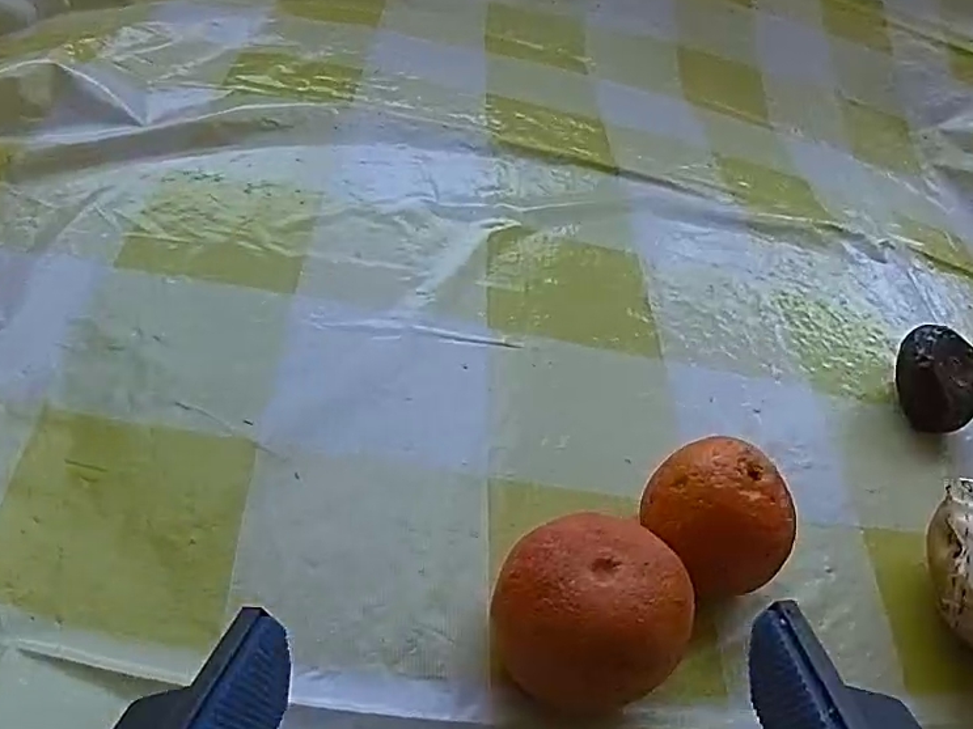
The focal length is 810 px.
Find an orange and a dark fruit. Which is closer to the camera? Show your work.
Orange: at (593, 602), depth ~ 14.9 cm
Dark fruit: at (943, 378), depth ~ 25.8 cm
Depths: 14.9 < 25.8
Closer: orange
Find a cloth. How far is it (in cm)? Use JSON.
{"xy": [70, 183], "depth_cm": 23.0}
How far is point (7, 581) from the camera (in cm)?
14.0
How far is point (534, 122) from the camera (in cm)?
34.4
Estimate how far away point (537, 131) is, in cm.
33.8
